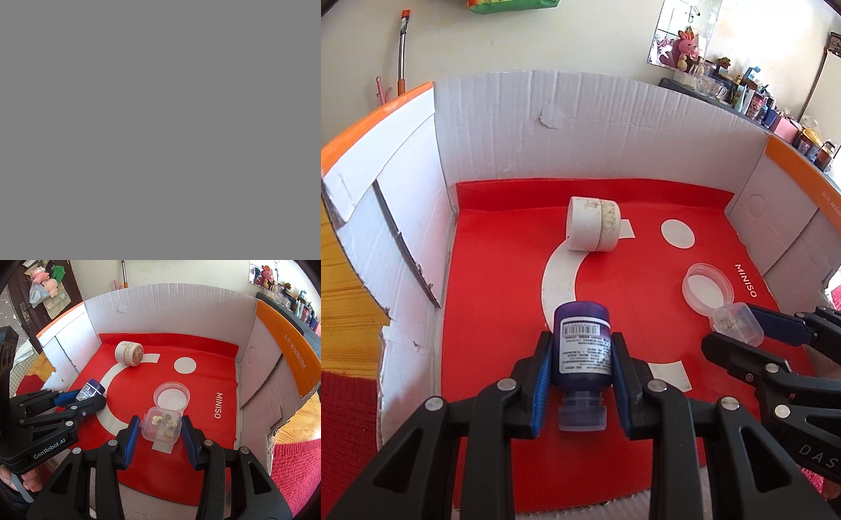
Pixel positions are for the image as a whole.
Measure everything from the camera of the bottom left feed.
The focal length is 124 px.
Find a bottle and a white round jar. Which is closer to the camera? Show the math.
Bottle: pixel (91, 389), depth ≈ 13.4 cm
White round jar: pixel (129, 353), depth ≈ 16.0 cm
Compare the depths: 13.4 < 16.0
Closer to the camera: bottle
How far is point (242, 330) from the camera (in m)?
0.126
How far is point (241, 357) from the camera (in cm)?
15.7
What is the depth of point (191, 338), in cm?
17.2
